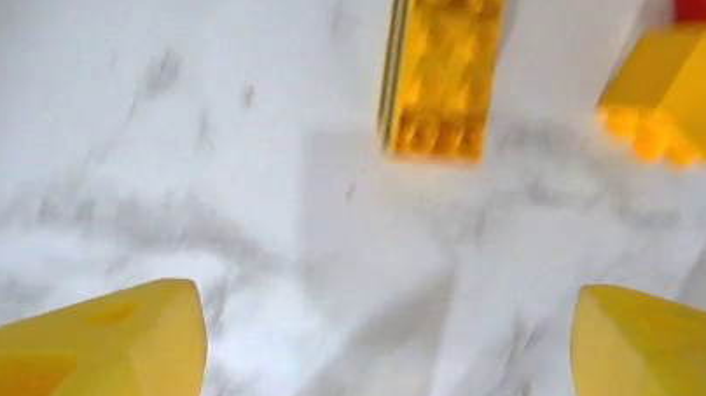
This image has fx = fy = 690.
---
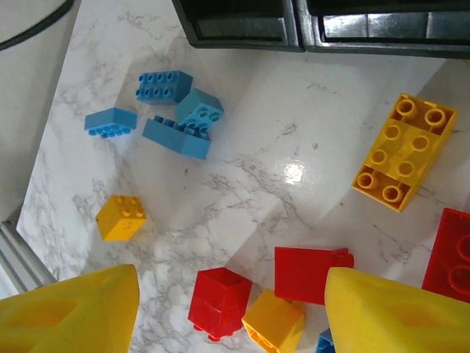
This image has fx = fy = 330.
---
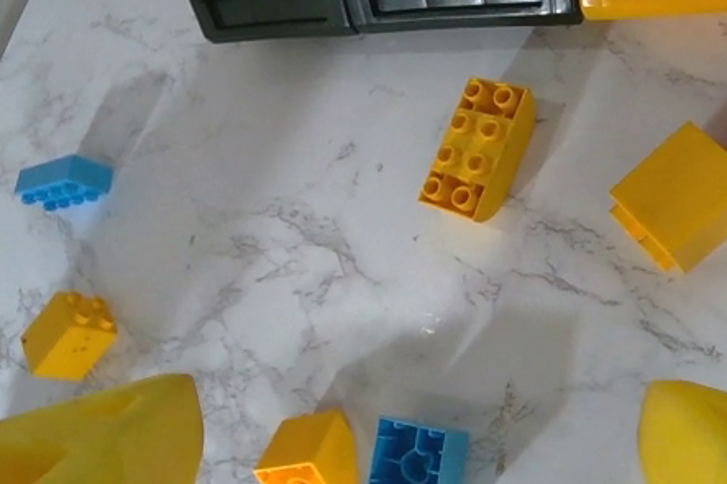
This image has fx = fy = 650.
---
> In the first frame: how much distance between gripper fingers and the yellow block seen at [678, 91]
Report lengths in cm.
approx 17.2 cm
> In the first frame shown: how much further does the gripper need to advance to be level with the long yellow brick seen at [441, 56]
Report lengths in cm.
About 12.5 cm along the axis.
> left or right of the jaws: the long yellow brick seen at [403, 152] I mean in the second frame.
Right for the long yellow brick seen at [403, 152].
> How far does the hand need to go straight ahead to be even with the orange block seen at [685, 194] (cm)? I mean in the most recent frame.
Around 12.7 cm to go.
